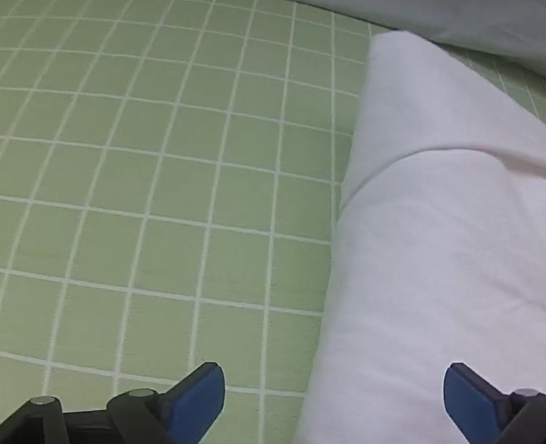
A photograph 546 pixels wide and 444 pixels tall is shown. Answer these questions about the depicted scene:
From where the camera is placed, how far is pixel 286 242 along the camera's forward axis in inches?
9.09

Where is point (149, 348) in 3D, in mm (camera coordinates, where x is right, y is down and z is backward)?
(-56, 54, -189)

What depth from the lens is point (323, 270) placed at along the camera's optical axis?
0.746 feet

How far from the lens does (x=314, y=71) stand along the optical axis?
313mm

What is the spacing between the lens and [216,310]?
0.670 feet

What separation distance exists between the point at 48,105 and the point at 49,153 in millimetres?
43

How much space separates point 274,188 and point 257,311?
2.88 inches

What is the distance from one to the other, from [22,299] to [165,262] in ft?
0.242

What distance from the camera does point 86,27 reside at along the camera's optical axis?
298mm

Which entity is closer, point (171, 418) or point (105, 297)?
point (171, 418)

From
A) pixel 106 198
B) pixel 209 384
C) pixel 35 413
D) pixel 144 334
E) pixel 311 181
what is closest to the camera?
pixel 35 413

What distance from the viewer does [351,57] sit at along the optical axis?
33.2 cm

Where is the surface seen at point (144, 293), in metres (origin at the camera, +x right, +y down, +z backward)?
(-0.060, 0.032, -0.201)

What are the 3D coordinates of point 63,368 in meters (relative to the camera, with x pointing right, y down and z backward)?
(-0.094, 0.061, -0.176)

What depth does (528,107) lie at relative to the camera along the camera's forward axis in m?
0.361

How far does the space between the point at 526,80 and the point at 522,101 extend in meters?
0.049

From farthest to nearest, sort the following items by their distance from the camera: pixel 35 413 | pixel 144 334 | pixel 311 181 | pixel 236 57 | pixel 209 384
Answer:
pixel 236 57 > pixel 311 181 > pixel 144 334 > pixel 209 384 > pixel 35 413

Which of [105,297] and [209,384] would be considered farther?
[105,297]

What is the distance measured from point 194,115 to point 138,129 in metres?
0.035

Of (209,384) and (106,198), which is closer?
(209,384)

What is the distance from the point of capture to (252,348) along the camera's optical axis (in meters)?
0.199

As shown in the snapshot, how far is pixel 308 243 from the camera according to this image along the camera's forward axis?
23.4 centimetres
